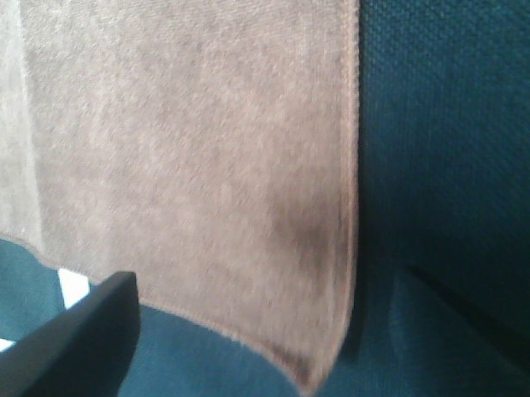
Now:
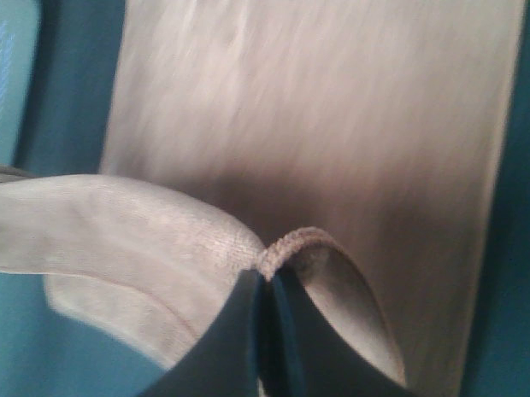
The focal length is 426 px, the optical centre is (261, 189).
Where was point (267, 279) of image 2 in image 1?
on the gripper
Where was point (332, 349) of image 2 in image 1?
on the gripper
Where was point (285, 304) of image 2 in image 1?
on the gripper
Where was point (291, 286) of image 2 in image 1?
on the gripper
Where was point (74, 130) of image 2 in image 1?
out of view
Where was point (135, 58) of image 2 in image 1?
out of view
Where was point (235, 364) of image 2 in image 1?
on the gripper
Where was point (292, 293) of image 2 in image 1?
on the gripper
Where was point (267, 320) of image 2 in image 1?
on the gripper
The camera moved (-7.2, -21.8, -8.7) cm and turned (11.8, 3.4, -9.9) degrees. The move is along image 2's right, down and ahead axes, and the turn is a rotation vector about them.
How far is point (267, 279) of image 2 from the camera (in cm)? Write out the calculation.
Match in image 1: it moves with the camera, so can't triangulate
Estimated depth: about 10.9 cm
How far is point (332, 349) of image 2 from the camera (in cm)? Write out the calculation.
Match in image 1: it moves with the camera, so can't triangulate
Estimated depth: about 7.7 cm
